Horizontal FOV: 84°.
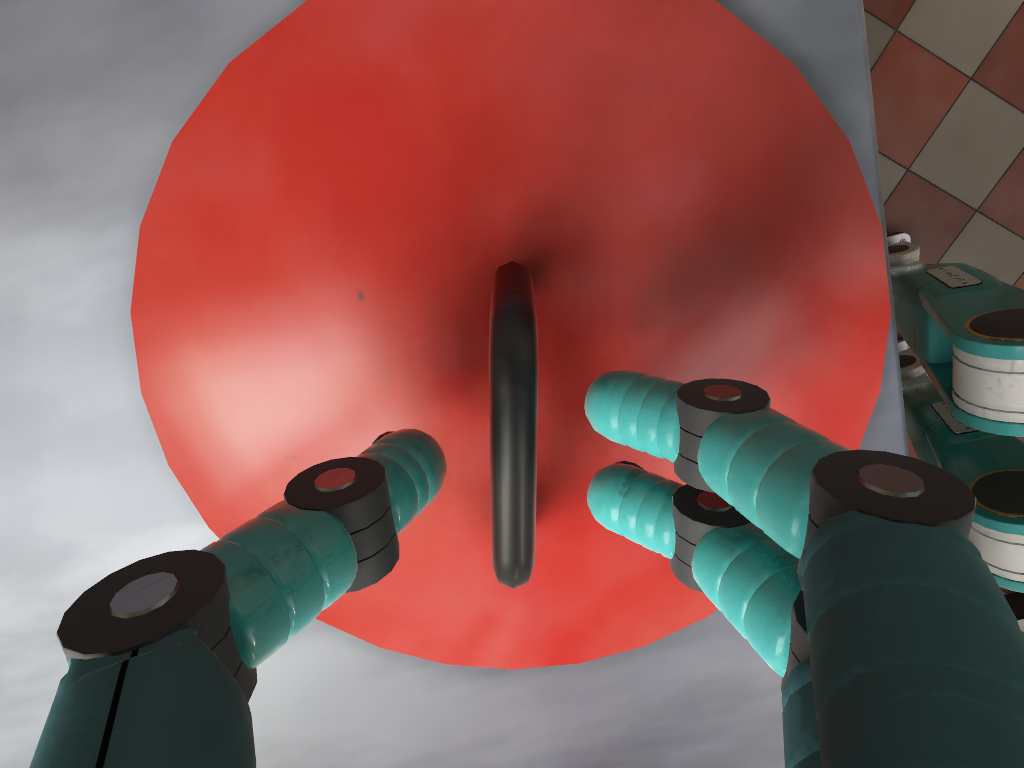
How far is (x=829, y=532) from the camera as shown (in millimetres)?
68

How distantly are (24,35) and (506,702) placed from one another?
0.25 meters

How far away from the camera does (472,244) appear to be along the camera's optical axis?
13.7cm

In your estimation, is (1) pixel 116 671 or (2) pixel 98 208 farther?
(2) pixel 98 208

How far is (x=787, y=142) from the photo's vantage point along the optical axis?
0.14 m

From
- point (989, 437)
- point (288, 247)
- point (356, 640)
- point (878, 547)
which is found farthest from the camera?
point (989, 437)

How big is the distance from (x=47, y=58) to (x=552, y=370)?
0.475ft

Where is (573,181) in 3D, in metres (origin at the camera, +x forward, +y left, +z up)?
(0.133, -0.014, 0.048)

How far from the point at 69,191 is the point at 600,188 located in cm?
13.8

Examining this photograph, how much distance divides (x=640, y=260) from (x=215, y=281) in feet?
0.36

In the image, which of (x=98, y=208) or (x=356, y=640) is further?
(x=356, y=640)

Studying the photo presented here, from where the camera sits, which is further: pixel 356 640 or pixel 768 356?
pixel 356 640

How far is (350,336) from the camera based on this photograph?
145 mm

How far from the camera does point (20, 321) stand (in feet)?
0.53

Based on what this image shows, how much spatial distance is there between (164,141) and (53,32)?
0.03 meters

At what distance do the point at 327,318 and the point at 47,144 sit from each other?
84mm

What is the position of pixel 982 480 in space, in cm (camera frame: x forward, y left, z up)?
(64.0, -53.3, -10.9)

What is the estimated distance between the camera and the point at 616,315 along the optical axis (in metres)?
0.14

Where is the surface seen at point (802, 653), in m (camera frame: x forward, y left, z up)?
(0.080, -0.041, -0.038)

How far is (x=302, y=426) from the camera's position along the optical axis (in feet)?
0.51

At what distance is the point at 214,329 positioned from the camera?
0.494 ft

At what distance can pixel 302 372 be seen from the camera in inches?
5.87

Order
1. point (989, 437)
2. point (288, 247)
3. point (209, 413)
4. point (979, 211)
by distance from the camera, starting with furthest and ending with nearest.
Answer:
1. point (979, 211)
2. point (989, 437)
3. point (209, 413)
4. point (288, 247)
